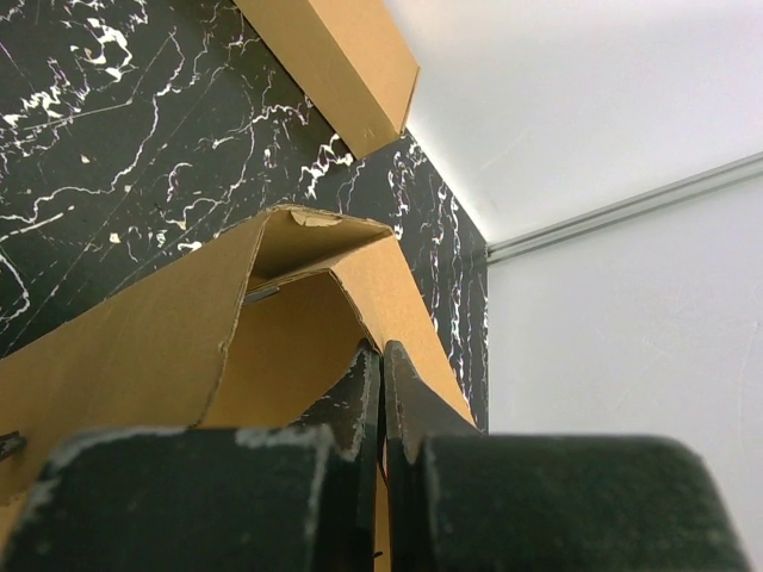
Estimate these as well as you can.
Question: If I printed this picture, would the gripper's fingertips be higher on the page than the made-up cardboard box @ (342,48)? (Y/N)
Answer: N.

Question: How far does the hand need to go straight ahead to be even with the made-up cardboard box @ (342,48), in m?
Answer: Roughly 0.388 m.

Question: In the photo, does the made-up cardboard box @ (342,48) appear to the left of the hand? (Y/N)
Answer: Y.

